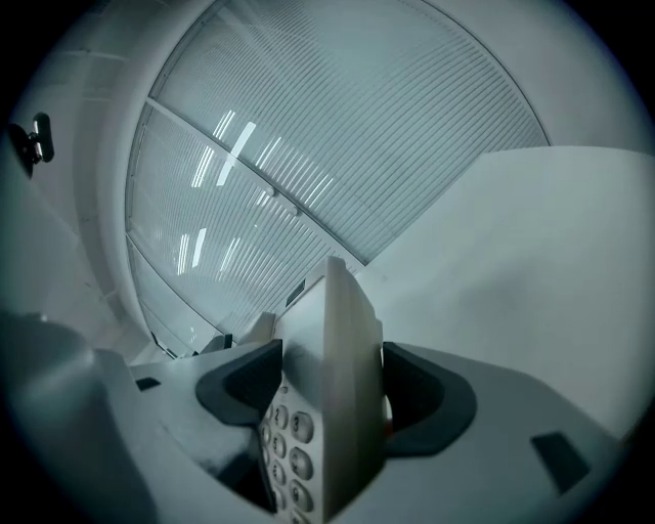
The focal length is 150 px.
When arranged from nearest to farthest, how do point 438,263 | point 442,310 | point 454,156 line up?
1. point 442,310
2. point 438,263
3. point 454,156

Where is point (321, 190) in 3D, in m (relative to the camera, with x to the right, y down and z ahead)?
(-0.026, -0.246, 0.495)

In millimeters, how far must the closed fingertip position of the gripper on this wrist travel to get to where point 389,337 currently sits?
206

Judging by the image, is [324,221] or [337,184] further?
[324,221]

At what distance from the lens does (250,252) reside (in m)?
0.64

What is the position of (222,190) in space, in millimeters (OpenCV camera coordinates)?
(-443, -301, 532)

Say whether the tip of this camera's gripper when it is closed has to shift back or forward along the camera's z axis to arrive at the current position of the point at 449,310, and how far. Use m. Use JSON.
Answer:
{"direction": "forward", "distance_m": 0.087}

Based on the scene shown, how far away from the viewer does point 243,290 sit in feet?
2.48

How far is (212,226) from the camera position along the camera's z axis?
61.4 centimetres

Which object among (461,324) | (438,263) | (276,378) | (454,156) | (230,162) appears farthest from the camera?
(230,162)

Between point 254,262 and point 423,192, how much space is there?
0.73 meters

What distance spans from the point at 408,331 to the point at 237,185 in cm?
70.5

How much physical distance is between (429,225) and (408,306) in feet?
0.84

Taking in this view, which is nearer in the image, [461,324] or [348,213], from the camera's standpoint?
[461,324]

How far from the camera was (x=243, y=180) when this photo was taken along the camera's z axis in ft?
1.66

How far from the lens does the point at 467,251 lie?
22.9 cm

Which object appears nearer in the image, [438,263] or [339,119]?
[438,263]

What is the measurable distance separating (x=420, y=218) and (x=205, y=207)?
2.896 ft

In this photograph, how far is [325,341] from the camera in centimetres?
6.4

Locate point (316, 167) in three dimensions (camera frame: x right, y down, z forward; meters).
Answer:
(-0.042, -0.317, 0.461)

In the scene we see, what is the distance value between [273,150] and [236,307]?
840mm

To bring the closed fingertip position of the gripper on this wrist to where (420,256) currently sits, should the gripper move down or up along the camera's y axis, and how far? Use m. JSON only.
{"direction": "up", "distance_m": 0.070}

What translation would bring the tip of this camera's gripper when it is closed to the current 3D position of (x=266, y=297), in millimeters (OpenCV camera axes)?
(-314, 121, 642)

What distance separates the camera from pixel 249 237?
0.61 m

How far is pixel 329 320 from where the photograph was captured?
0.07 metres

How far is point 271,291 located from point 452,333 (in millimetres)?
718

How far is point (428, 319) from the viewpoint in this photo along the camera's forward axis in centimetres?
21.6
